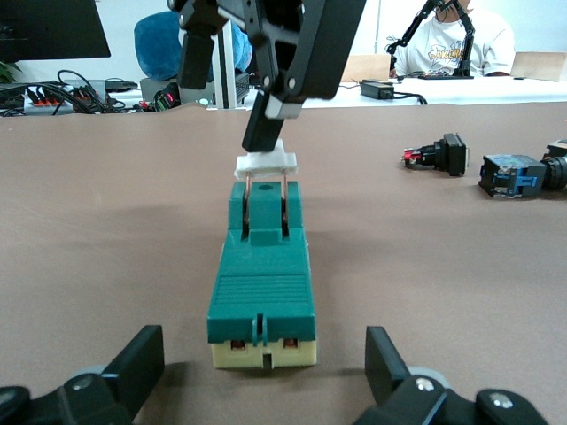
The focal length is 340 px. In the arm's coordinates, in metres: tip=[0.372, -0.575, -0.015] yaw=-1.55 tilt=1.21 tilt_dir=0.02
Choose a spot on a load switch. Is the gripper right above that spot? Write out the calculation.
Load switch: pixel (263, 282)
Spot straight below the gripper: (264, 346)
Error right in the picture ~ 0.001 m
Error up in the picture ~ 0.002 m
Picture right, in the arm's axes = (cos(yaw), sin(yaw)) = (cos(-1.55), sin(-1.55)) = (0.021, -1.000)
Picture up, in the arm's axes = (-sin(yaw), cos(yaw)) = (1.000, 0.021)
Move = error right * picture right + error up * picture up = 0.001 * (0.021, -1.000) + 0.002 * (1.000, 0.021) = (0.002, -0.001) m
New position = tip + move = (0.372, -0.575) + (0.002, -0.001) = (0.374, -0.576) m
Distance to move = sqrt(0.002**2 + (-0.001)**2) = 0.002 m
Lined up (within 0.02 m)? 0.002 < 0.02, so yes
